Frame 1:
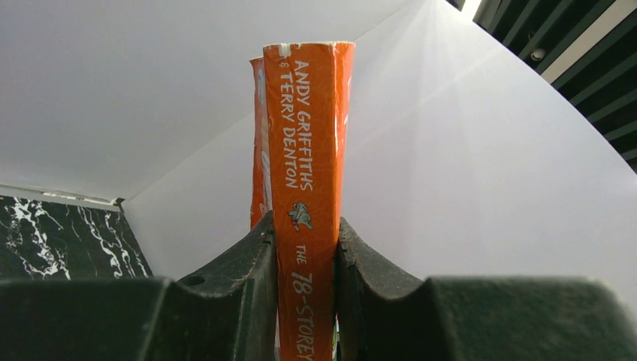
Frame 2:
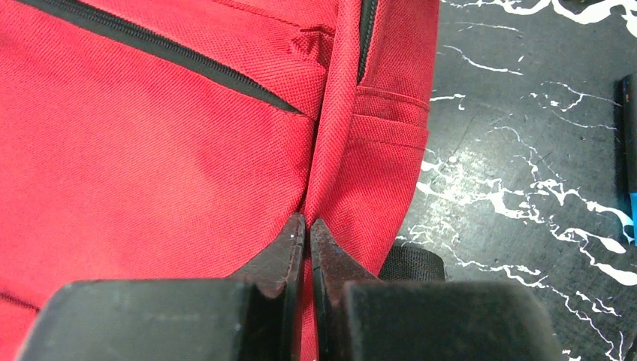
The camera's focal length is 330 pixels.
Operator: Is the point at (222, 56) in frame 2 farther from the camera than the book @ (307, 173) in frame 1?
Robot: Yes.
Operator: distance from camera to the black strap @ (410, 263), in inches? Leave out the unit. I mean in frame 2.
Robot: 8.2
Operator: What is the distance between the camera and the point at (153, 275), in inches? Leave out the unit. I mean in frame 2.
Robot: 7.4
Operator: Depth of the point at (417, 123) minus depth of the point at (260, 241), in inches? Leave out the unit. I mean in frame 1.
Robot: 24.7
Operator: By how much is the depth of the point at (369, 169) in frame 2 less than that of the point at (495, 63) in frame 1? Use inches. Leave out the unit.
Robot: 22.6
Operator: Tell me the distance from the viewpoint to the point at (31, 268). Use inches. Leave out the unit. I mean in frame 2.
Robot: 7.8
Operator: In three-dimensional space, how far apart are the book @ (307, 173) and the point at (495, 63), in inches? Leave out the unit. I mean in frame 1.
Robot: 31.5
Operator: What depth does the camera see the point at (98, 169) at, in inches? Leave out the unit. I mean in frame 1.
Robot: 27.3
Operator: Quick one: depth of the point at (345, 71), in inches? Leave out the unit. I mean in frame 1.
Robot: 3.9
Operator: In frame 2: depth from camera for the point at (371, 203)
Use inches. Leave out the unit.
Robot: 6.4
